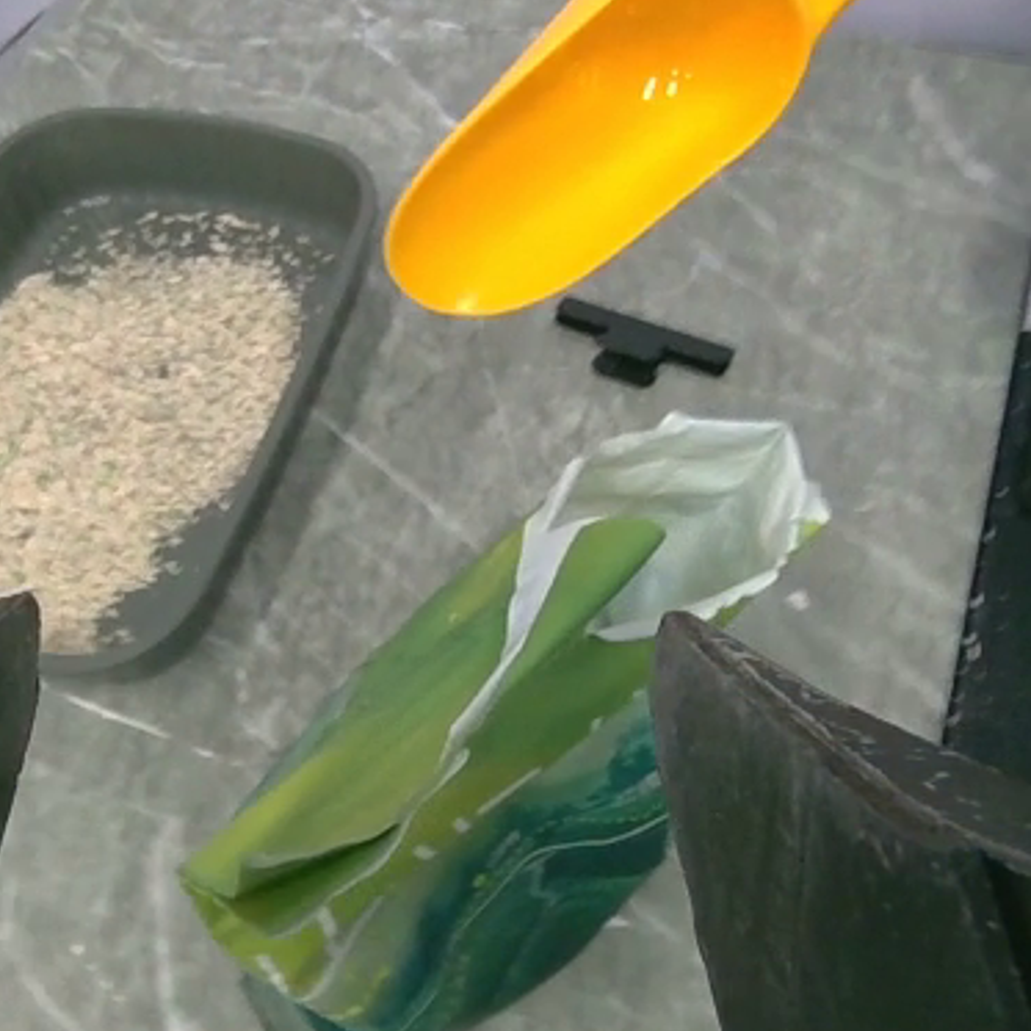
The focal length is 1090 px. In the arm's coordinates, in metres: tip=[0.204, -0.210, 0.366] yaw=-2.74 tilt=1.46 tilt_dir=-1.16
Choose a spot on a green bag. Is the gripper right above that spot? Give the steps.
Green bag: at (465, 814)
Where the gripper would land: (386, 774)
Gap right in the image ~ 0.011 m
Gap up in the image ~ 0.021 m, ignoring height (the point only appears below the landing spot because of the viewpoint)
Image right, in the arm's axes = (cos(yaw), sin(yaw)) = (cos(-2.74), sin(-2.74)) = (-0.920, -0.391)
Image up, in the arm's axes = (-sin(yaw), cos(yaw)) = (0.391, -0.920)
Move = gap right * image right + gap up * image up = 0.011 * (-0.920, -0.391) + 0.021 * (0.391, -0.920) = (-0.002, -0.024) m
New position = tip + move = (0.204, -0.210) + (-0.002, -0.024) = (0.202, -0.234) m
Length of the move = sqrt((-0.002)**2 + (-0.024)**2) = 0.024 m
Lined up (within 0.02 m)? 0.024 >= 0.02, so no
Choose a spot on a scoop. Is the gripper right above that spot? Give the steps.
Scoop: at (661, 70)
Where the gripper would land: (386, 774)
Gap right in the image ~ 0.072 m
Gap up in the image ~ 0.181 m
Image right, in the arm's axes = (cos(yaw), sin(yaw)) = (cos(-2.74), sin(-2.74)) = (-0.920, -0.391)
Image up, in the arm's axes = (-sin(yaw), cos(yaw)) = (0.391, -0.920)
Move = gap right * image right + gap up * image up = 0.072 * (-0.920, -0.391) + 0.181 * (0.391, -0.920) = (0.005, -0.195) m
New position = tip + move = (0.204, -0.210) + (0.005, -0.195) = (0.209, -0.405) m
Length of the move = sqrt(0.005**2 + (-0.195)**2) = 0.195 m
Lined up (within 0.02 m)? 0.195 >= 0.02, so no
